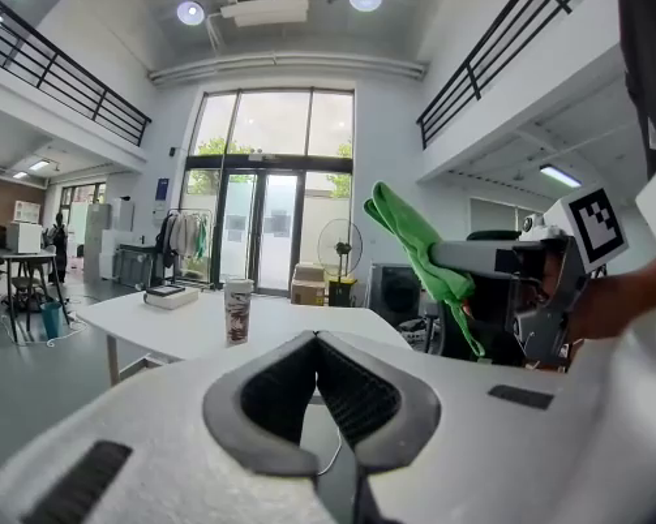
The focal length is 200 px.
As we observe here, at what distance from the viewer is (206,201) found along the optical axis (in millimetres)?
3340

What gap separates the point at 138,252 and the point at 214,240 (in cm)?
142.5

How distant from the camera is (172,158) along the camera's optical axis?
2.90 metres

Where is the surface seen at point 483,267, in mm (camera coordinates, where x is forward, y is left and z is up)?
(148, -133, -8)

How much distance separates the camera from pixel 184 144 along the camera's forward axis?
9.711 ft

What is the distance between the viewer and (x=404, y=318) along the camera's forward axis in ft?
8.92

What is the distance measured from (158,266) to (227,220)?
1.61 m

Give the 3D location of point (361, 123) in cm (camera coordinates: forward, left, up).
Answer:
(316.6, -68.6, 260.8)

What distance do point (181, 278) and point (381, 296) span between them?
3788 mm

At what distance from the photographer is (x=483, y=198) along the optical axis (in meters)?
3.40

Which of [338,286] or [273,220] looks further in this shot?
[273,220]

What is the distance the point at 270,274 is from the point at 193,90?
14.652 feet

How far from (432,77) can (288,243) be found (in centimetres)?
426.3

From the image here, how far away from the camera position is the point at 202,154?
3229mm

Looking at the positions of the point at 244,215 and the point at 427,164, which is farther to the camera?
the point at 244,215

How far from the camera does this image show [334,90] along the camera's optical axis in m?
3.29

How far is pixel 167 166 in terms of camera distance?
114.59 inches

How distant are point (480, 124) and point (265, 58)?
13.128 ft

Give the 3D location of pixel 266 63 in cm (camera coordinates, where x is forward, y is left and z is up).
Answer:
(266.7, 118.7, 398.4)

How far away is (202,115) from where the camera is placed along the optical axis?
3.15 metres
